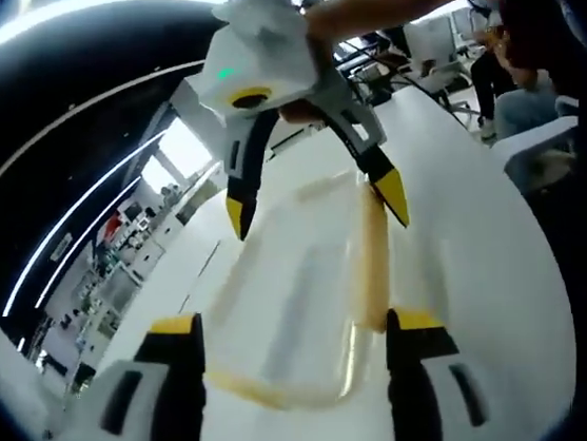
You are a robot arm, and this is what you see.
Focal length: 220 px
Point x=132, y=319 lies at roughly 0.596 metres from the camera.
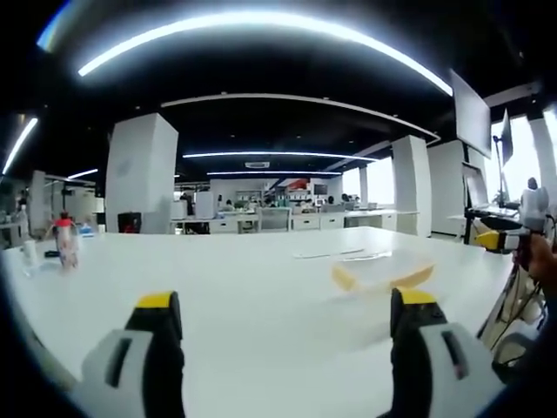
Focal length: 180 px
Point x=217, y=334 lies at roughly 0.211 metres from the camera.
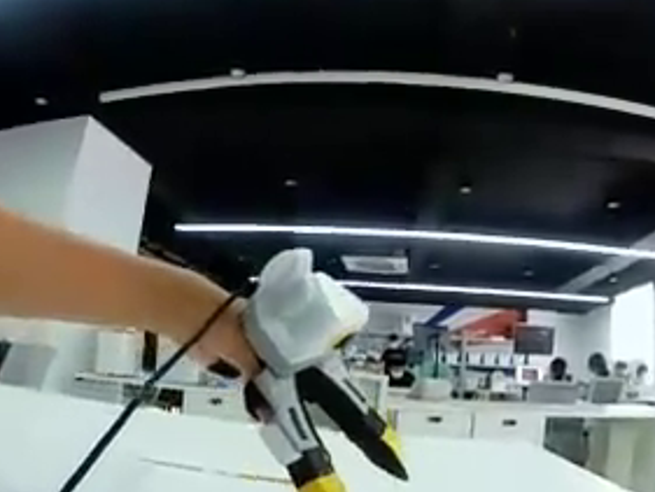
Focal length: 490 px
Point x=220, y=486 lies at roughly 0.546 metres from the camera.
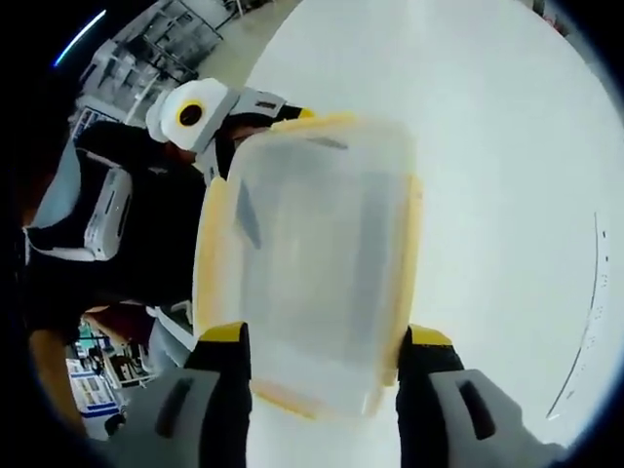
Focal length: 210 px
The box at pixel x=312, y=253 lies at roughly 0.187 metres from the camera.
